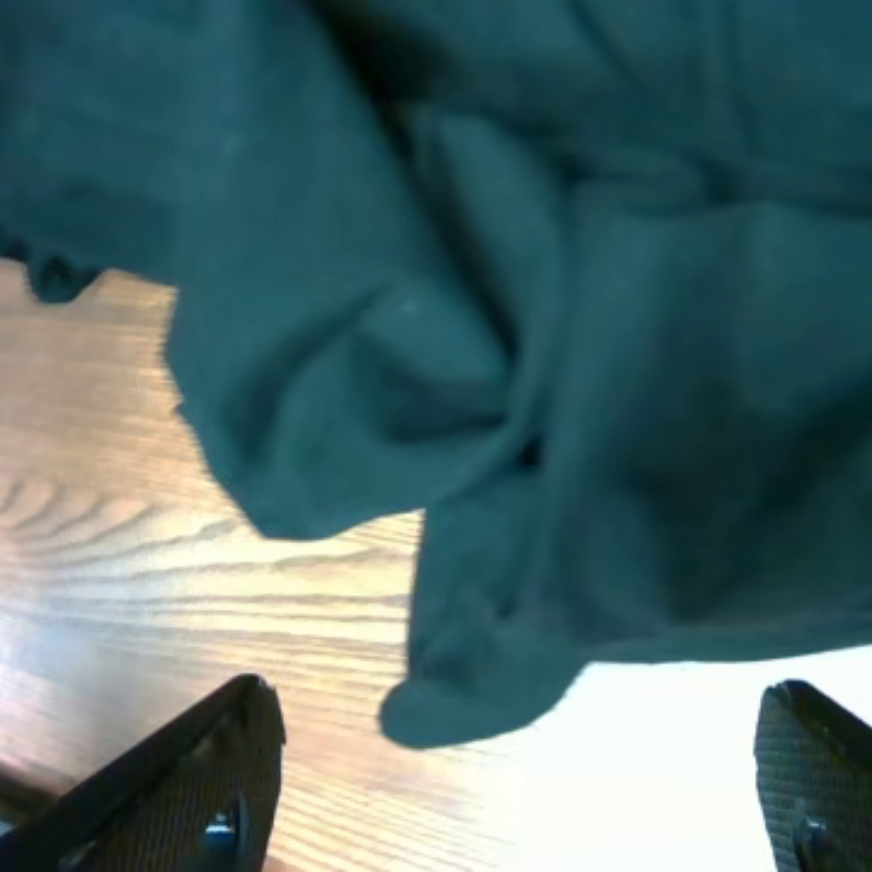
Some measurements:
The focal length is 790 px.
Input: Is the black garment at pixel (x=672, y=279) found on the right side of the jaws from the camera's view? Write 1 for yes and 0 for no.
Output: 1
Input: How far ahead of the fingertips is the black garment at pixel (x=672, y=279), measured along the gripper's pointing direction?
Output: 4.1 inches.
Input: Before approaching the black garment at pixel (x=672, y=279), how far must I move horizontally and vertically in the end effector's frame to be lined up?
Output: 1.4 inches right / 1.1 inches up.
